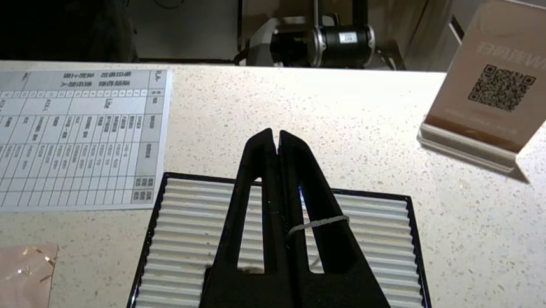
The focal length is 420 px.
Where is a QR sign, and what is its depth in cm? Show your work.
Pixel: (498, 92)
Opposite edges: (496, 108), (507, 69)
Span in pixels = √((507 − 496)² + (108 − 69)²) = 41 px
Real span ≈ 4.0 cm
Distance from the camera = focal length × real span ÷ span in pixels = 420 × 4.0 ÷ 41 = 41.0 cm
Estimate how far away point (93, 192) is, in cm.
39.6
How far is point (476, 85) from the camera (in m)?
0.404
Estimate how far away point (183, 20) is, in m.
1.707
